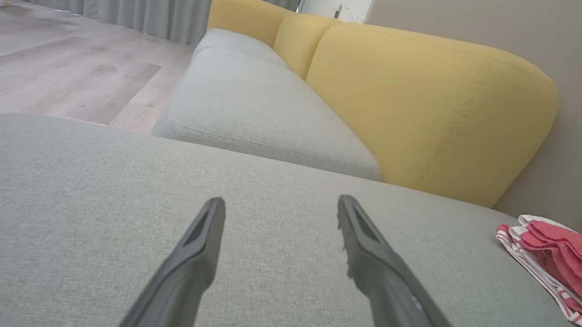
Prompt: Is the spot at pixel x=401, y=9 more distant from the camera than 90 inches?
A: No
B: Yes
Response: A

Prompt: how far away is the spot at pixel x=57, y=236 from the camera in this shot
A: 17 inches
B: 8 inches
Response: B

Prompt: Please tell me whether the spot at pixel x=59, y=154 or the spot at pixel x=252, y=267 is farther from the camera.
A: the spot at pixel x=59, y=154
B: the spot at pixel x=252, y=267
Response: A

